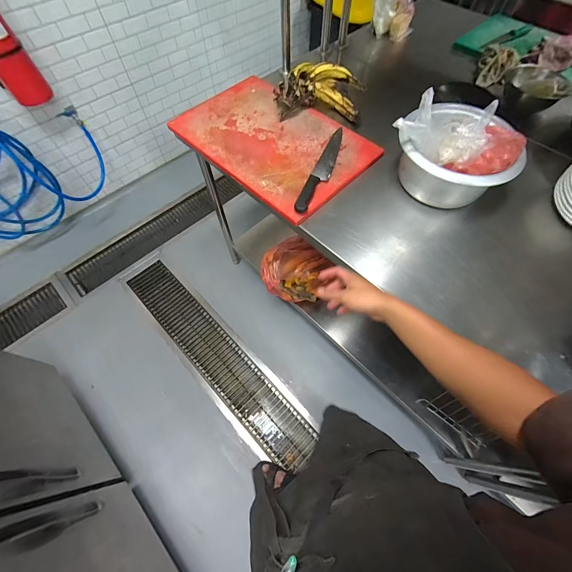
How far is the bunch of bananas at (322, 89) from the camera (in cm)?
91.3
